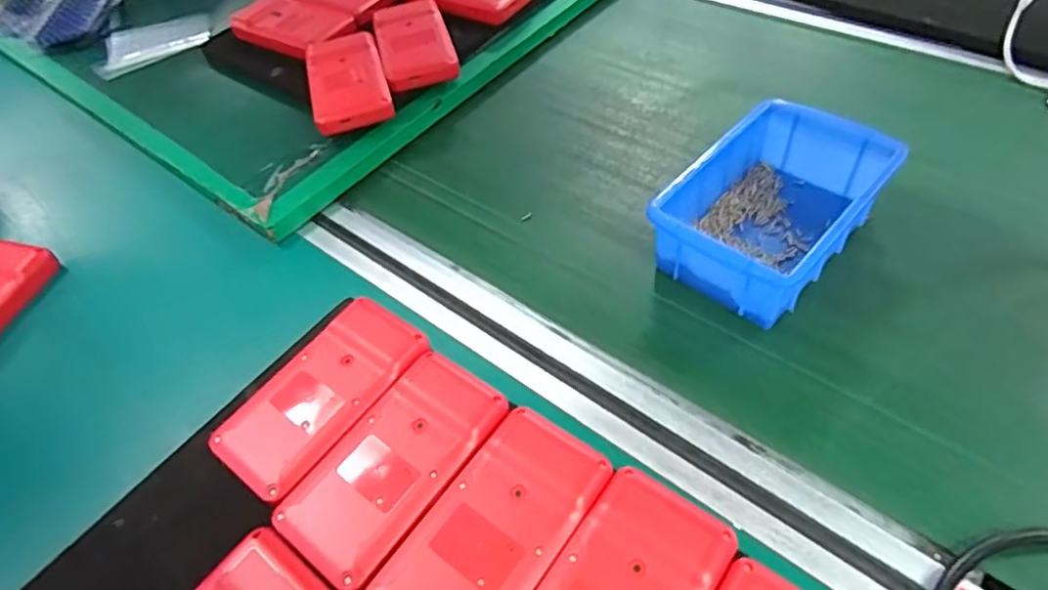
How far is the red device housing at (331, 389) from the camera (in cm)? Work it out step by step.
Endpoints: (237, 477), (398, 316)
Real size: about 13.2 cm
Apparent size = sqrt((398 - 237)^2 + (477 - 316)^2) = 228 px
Focal length: about 630 px
Distance from the camera = focal length * real size / apparent size = 630 * 13.2 / 228 = 36.5 cm
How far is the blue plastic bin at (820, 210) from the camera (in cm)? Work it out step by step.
Endpoints: (838, 116), (695, 289)
Real size: about 14.3 cm
Apparent size = sqrt((838 - 695)^2 + (289 - 116)^2) = 224 px
Distance from the camera = focal length * real size / apparent size = 630 * 14.3 / 224 = 40.2 cm
